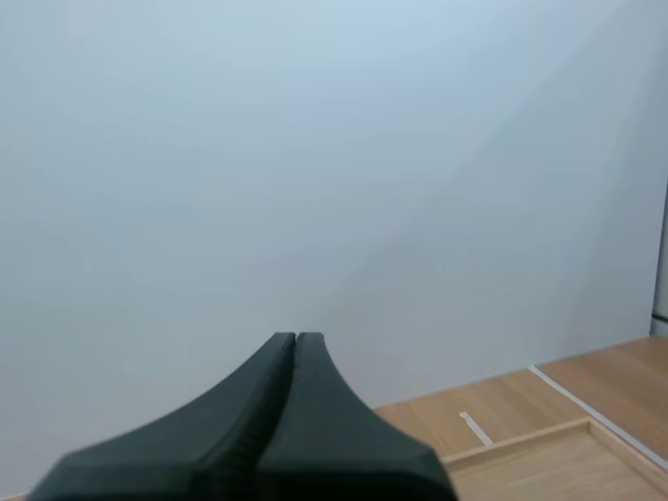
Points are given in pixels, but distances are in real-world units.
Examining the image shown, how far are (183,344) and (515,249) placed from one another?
0.483m

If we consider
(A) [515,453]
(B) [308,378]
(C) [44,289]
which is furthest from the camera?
(A) [515,453]

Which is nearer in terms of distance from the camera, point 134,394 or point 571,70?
point 134,394

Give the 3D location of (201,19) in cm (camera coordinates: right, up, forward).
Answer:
(-14.9, 24.6, 43.0)

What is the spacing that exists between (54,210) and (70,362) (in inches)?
7.29

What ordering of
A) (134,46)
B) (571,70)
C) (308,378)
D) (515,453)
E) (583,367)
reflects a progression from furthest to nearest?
(583,367) → (571,70) → (515,453) → (134,46) → (308,378)

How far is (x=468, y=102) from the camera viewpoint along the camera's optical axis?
0.528m

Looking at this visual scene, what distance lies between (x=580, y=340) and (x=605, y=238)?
178 mm

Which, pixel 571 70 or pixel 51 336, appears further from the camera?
pixel 571 70

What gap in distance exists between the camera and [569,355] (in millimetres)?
684

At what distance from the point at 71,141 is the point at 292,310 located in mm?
317

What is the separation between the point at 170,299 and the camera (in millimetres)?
494

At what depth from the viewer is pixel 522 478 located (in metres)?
0.454

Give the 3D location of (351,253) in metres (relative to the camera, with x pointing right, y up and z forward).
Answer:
(0.013, -0.005, 0.538)

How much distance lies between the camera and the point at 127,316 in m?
0.487

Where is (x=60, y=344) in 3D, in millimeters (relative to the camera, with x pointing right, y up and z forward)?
(-333, -113, 475)

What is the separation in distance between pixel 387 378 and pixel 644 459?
312 mm

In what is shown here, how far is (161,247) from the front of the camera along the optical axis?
0.477 meters

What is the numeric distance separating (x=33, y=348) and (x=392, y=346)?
1.482 ft

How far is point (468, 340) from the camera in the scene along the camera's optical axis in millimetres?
623

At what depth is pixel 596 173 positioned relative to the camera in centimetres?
60.7

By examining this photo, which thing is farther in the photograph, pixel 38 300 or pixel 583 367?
pixel 583 367

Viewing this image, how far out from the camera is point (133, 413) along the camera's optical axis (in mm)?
518
